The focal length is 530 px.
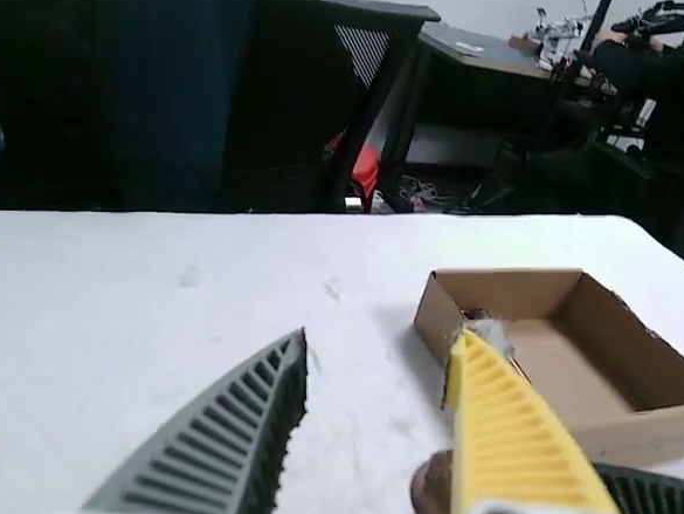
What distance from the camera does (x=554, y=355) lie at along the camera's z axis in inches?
16.03

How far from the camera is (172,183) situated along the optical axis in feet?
1.65

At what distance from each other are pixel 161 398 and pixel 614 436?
255 mm

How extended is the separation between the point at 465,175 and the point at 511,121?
12.09 inches

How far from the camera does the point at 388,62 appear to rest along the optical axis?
0.63 meters

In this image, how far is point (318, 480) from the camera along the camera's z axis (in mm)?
274

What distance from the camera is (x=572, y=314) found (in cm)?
45.0

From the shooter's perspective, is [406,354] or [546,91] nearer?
[406,354]

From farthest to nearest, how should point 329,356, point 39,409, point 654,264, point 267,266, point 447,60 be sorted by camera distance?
point 447,60
point 654,264
point 267,266
point 329,356
point 39,409

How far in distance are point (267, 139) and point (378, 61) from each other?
16.0cm

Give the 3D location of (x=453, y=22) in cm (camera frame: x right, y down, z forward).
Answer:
(46.3, -97.4, 221.9)

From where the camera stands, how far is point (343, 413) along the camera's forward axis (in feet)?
1.04

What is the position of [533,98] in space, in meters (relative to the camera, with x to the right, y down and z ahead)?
(0.845, -0.695, 2.340)

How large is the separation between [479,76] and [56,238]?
6.834ft

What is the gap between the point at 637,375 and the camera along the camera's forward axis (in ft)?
1.30

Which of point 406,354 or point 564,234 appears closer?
point 406,354

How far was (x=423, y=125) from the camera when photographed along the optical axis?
2.28 metres

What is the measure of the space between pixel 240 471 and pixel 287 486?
201mm

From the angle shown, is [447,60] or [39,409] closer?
[39,409]

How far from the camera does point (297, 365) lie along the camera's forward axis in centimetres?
11.5

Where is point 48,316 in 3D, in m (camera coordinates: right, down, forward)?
(-0.192, 0.039, 0.348)

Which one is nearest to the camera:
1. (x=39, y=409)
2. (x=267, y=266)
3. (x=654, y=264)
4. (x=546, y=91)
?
(x=39, y=409)

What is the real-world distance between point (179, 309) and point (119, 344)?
0.05 meters
